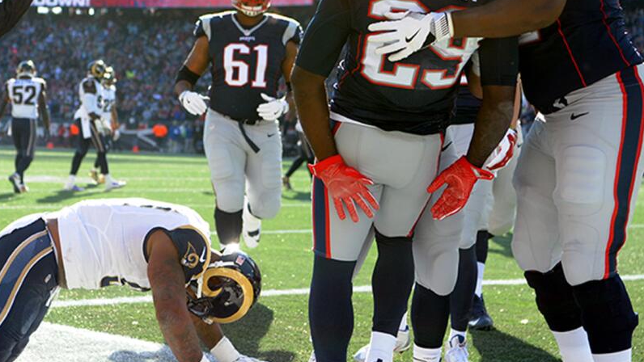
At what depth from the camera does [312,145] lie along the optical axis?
132 inches

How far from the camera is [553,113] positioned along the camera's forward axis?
3.46 metres

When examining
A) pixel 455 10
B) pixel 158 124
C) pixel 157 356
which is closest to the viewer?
pixel 455 10

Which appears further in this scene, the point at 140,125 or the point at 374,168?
the point at 140,125

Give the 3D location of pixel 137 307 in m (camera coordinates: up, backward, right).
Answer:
(-0.67, -5.21, -0.98)

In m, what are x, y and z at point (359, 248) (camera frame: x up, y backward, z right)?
(-0.23, -3.36, 0.12)

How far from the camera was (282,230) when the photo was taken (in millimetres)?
9134

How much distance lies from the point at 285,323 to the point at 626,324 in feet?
6.81

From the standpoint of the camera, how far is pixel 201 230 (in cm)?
363

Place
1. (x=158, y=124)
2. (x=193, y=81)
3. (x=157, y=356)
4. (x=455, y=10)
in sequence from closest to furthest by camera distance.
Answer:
1. (x=455, y=10)
2. (x=157, y=356)
3. (x=193, y=81)
4. (x=158, y=124)

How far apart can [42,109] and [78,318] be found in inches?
329

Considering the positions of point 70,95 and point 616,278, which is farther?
point 70,95

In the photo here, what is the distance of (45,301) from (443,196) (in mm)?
1527

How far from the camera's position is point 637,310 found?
18.7 feet

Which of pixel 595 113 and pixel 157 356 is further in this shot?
pixel 157 356

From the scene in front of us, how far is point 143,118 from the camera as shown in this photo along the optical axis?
3220cm

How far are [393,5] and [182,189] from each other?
34.8 feet

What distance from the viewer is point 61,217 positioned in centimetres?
371

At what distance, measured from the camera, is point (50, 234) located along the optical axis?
3692 millimetres

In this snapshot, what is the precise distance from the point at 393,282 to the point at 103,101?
11.7 metres

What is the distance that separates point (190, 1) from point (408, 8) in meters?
34.6

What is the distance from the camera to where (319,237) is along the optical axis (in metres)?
3.35

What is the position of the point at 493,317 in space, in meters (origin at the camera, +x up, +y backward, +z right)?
(-0.73, -5.41, 0.91)
